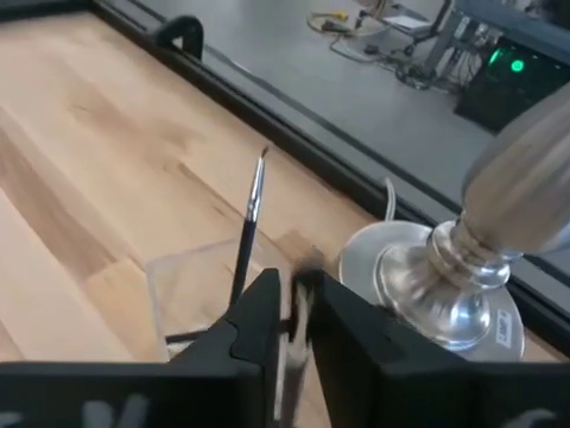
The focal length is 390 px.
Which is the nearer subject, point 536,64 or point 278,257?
point 278,257

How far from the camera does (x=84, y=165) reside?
12.01 inches

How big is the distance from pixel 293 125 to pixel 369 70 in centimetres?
259.1

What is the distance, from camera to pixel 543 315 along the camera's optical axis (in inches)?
11.61

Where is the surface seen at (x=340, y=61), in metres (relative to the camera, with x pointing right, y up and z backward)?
(0.381, 1.074, -2.735)

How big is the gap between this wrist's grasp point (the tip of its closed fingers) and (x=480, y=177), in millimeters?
131

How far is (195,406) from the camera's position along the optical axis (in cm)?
3.5

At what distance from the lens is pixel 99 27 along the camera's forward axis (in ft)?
1.543

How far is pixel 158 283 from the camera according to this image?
250mm

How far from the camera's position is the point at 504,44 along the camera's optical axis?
2.309 m

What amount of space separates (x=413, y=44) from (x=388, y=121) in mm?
1155

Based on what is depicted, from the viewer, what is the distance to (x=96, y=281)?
24.0 cm

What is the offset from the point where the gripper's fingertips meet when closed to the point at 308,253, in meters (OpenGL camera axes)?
(0.015, -0.012, -0.190)

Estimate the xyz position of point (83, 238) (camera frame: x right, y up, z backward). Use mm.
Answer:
(-141, -17, -259)

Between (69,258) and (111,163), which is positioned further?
(111,163)

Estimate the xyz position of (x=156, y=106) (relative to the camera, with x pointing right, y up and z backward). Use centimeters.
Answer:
(-13.3, 11.0, -38.5)

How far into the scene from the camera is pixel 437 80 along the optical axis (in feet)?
9.249

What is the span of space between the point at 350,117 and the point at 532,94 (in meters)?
1.060

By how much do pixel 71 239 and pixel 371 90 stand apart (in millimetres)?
2514

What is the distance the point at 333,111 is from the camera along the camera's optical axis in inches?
88.09

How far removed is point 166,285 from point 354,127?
2.041 m

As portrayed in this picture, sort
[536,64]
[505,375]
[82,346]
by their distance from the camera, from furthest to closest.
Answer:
1. [536,64]
2. [82,346]
3. [505,375]

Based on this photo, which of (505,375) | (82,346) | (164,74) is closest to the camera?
(505,375)

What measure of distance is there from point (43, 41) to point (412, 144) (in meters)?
2.036

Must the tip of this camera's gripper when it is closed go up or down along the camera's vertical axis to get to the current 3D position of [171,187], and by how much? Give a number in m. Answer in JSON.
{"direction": "up", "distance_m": 0.041}

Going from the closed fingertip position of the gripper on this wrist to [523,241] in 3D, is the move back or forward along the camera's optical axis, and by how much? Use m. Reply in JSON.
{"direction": "forward", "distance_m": 0.071}

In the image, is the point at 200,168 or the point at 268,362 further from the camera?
the point at 200,168
